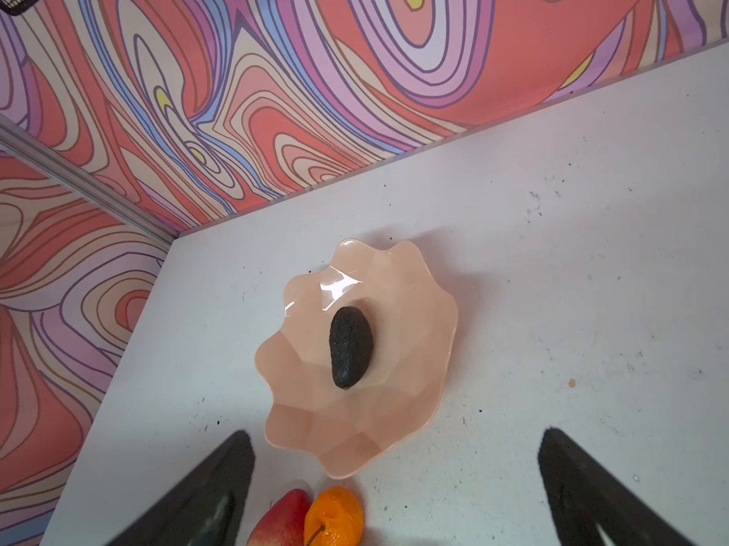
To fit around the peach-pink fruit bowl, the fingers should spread 23.7 centimeters.
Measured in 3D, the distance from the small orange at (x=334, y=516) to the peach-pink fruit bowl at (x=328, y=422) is 8.3 centimeters.
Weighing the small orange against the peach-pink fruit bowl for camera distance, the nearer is the small orange.
